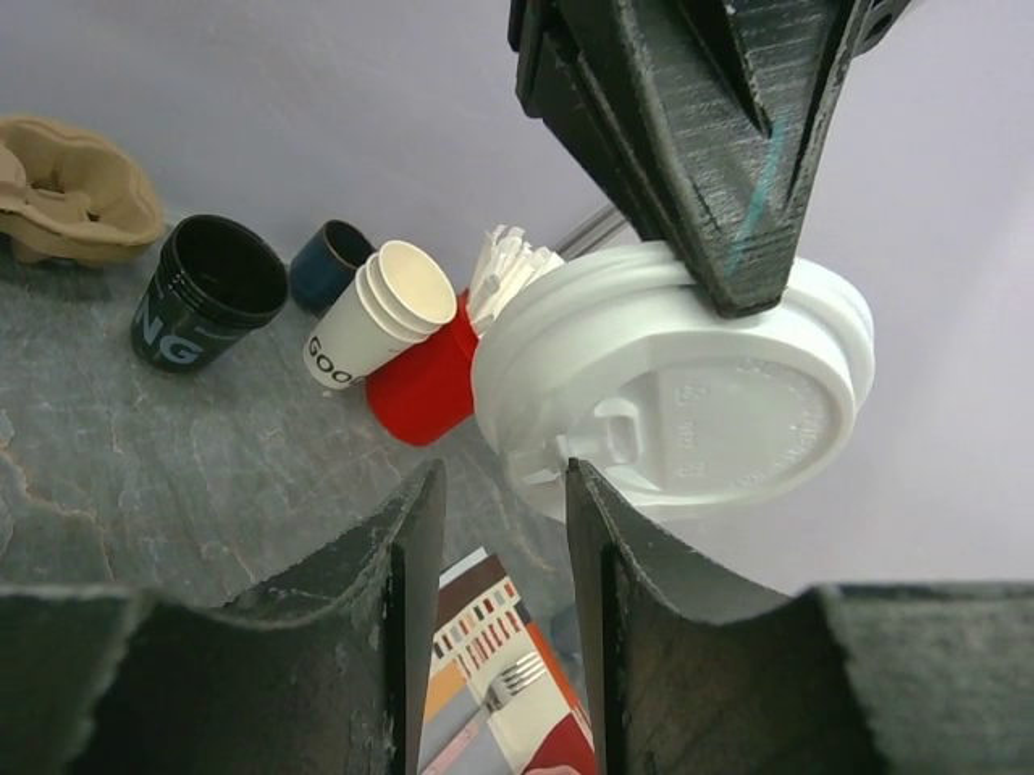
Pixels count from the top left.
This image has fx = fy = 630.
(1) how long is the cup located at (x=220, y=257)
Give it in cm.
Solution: About 12.0 centimeters.
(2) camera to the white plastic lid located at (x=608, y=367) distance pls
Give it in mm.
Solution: About 116 millimeters.
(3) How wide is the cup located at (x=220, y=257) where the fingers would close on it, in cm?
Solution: About 8.4 centimeters.
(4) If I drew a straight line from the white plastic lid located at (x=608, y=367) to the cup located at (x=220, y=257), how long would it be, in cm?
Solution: About 45.1 centimeters.
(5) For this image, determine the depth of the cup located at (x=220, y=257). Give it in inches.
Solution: About 19.0 inches.
